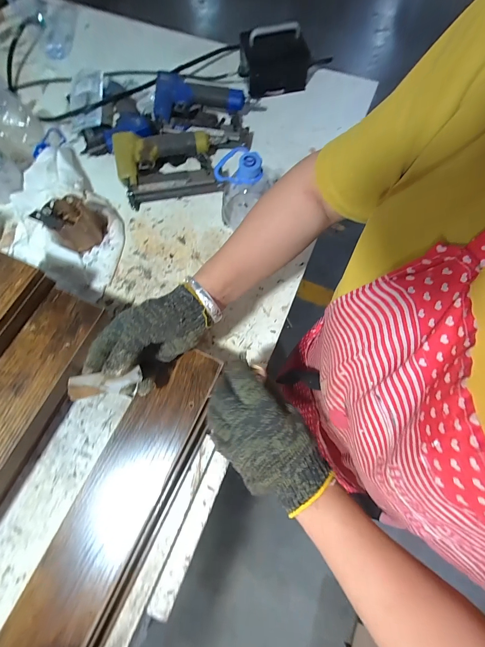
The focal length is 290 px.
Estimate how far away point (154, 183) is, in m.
0.508
